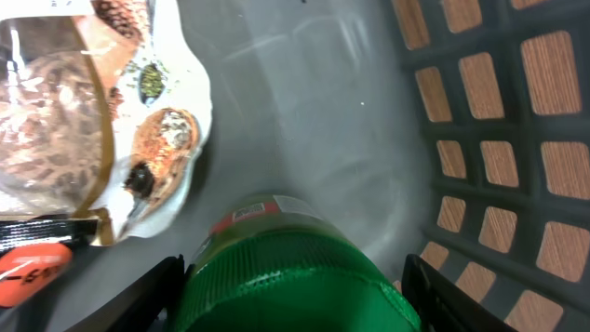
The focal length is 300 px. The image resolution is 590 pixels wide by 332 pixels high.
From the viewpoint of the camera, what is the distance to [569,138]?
0.324 ft

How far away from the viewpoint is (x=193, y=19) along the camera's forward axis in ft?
0.43

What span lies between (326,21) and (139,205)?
0.12m

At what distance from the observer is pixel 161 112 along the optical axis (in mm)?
104

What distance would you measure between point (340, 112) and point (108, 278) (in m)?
0.13

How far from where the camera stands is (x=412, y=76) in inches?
5.71

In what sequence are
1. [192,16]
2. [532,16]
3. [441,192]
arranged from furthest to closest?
[441,192], [192,16], [532,16]

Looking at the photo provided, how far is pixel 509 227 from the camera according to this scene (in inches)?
4.81

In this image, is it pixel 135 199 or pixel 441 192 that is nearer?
pixel 135 199

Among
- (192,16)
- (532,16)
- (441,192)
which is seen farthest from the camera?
(441,192)

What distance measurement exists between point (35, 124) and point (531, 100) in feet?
0.53

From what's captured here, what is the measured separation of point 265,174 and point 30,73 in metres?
0.09

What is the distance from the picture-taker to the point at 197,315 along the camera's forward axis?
6.3 centimetres

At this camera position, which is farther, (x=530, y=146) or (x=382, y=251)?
(x=382, y=251)

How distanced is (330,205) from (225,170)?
2.26 inches

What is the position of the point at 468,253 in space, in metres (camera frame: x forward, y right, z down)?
(0.135, 0.078, 0.040)

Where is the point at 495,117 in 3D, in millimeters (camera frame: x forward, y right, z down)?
(118, 79, -19)

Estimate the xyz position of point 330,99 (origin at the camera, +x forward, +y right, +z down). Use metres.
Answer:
(0.153, 0.018, -0.034)

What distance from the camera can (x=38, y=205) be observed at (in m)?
0.10

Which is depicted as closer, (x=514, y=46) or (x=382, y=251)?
(x=514, y=46)

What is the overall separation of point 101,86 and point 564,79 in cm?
14.5

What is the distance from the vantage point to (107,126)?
9.7 cm

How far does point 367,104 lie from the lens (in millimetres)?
159
